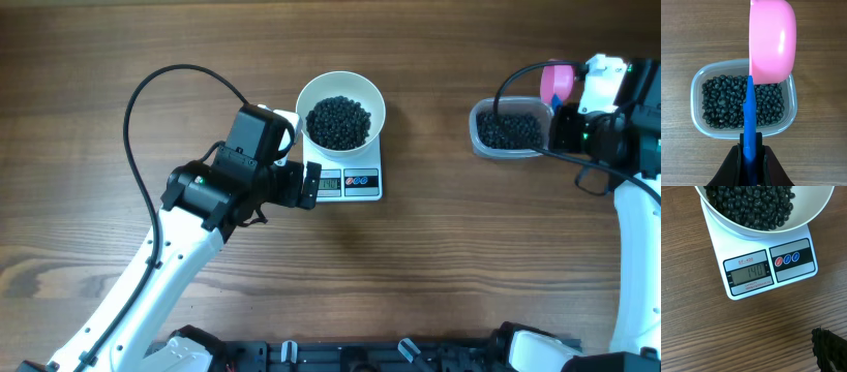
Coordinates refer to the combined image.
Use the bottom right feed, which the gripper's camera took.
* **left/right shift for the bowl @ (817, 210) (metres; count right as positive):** +0.090
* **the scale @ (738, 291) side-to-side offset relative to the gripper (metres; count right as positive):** +0.004
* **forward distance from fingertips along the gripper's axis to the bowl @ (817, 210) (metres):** 0.132
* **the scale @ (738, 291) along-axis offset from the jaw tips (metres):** 0.154
